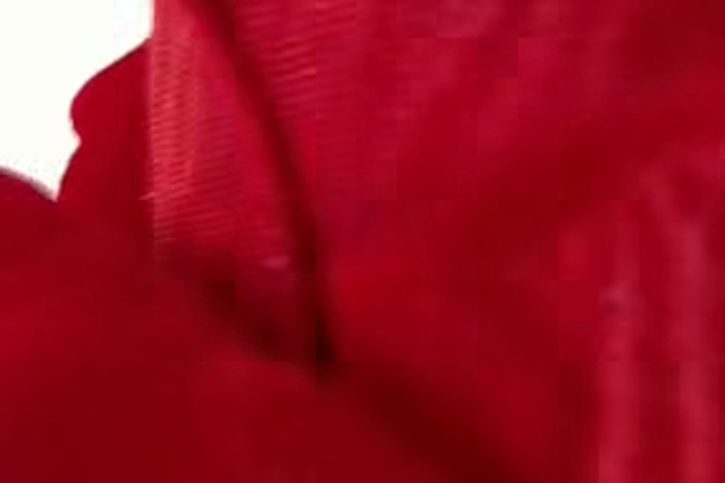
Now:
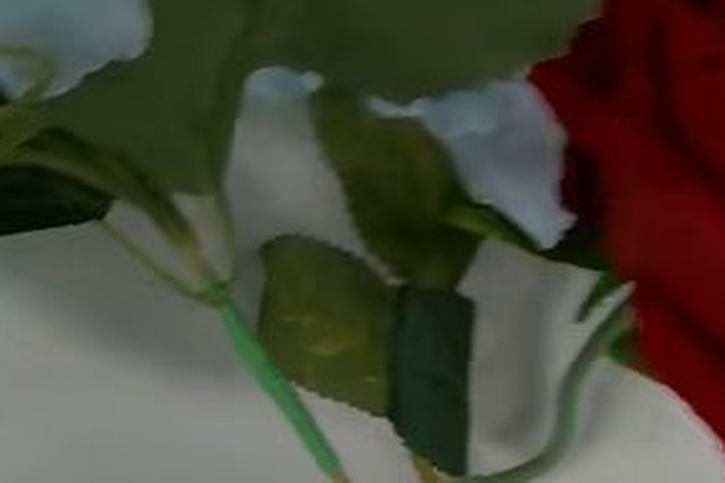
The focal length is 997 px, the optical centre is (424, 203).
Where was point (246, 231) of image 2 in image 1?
out of view
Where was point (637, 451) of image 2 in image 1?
out of view
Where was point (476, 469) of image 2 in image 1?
out of view
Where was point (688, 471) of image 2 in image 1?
out of view
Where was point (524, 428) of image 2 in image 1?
out of view
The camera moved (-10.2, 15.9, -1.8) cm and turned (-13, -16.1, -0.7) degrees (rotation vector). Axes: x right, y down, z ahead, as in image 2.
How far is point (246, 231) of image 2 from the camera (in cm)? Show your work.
In image 1: out of view, so can't triangulate
Depth: about 22.6 cm
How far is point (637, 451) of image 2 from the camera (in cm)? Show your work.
In image 1: out of view, so can't triangulate
Depth: about 22.1 cm
